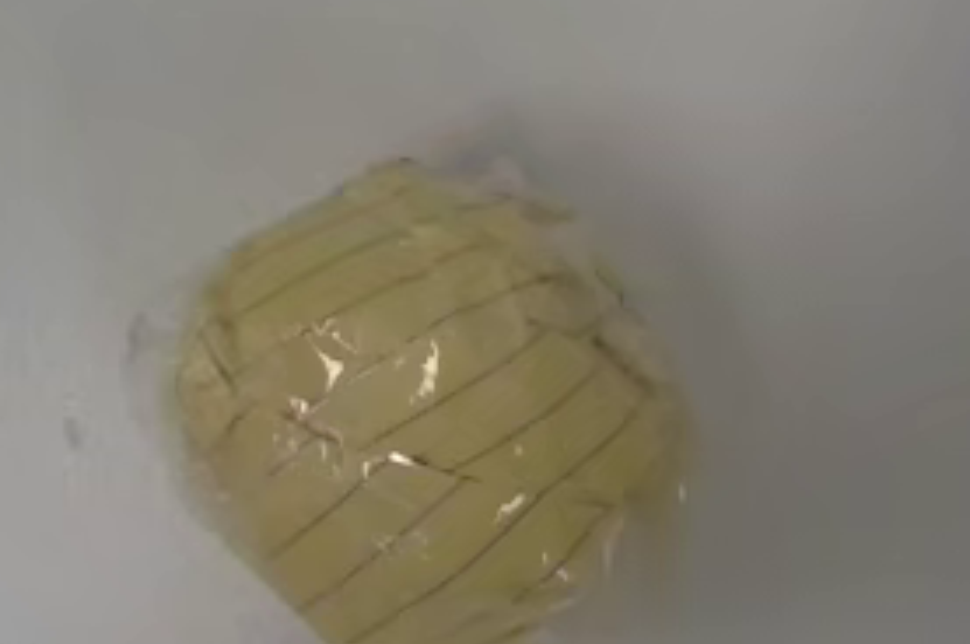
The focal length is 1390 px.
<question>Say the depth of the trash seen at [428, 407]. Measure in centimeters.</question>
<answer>Depth: 16.5 centimeters.</answer>
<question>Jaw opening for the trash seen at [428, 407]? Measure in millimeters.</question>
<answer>The trash seen at [428, 407]: about 60 millimeters.</answer>
